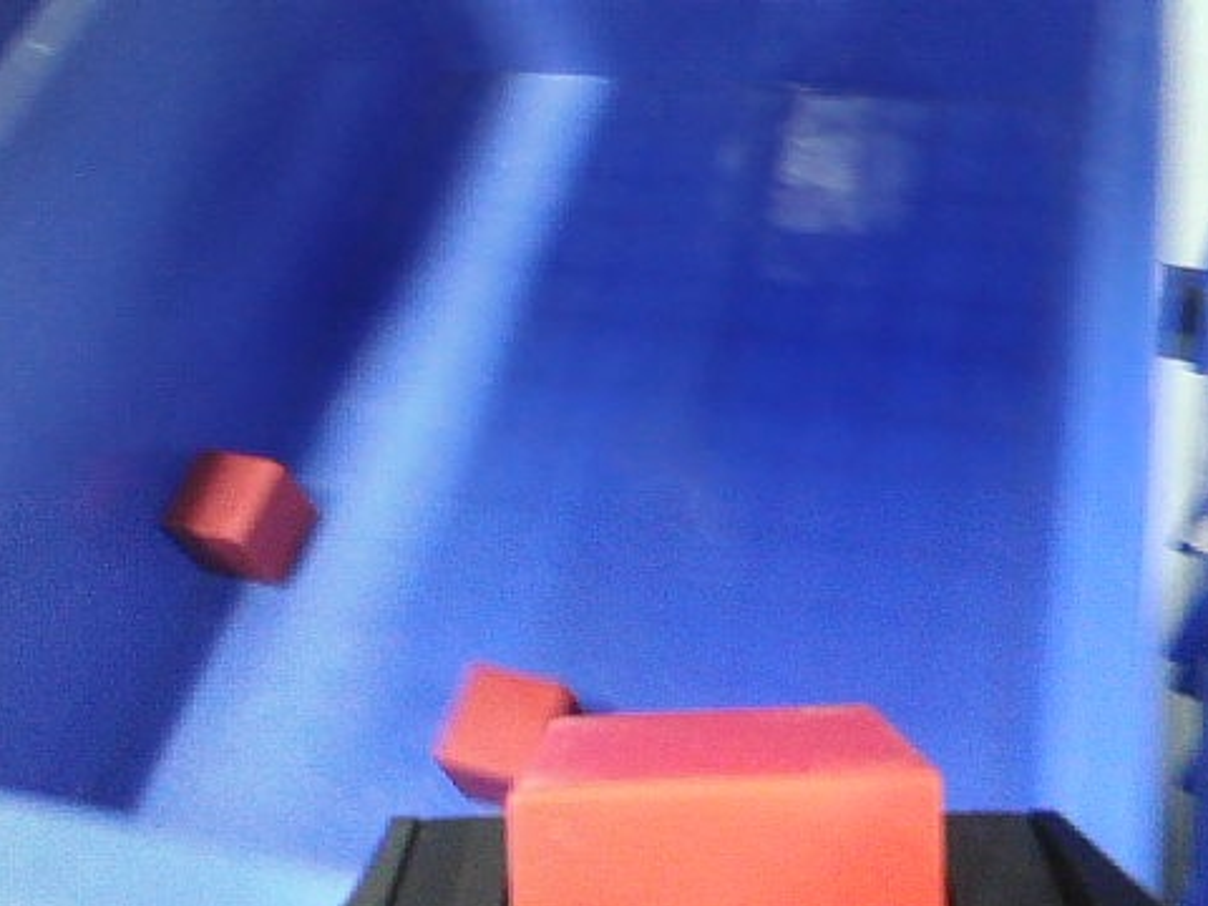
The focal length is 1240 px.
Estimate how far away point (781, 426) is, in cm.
47.5
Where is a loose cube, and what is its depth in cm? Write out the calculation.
Location: (237, 517)
Edges: (216, 570), (270, 462)
Span in pixels = sqrt((270 - 216)**2 + (570 - 462)**2) = 121 px
Physical span ~ 4.5 cm
Depth = focal length * physical span / span in pixels = 1240 * 4.5 / 121 = 46.1 cm
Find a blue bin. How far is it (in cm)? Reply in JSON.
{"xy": [66, 869], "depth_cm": 24.4}
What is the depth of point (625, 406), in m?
0.493
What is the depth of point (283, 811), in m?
0.400
